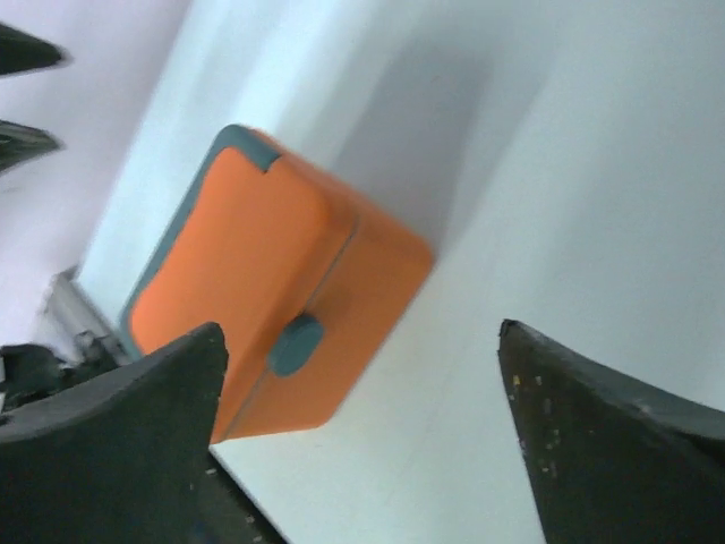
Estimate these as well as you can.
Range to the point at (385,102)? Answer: Maybe 49.6cm.
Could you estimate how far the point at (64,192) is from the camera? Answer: Roughly 81.3cm.
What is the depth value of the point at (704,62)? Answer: Roughly 33.6cm.
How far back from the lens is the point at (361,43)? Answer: Approximately 53.4cm.
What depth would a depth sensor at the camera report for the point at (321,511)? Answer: 44.4cm or so.
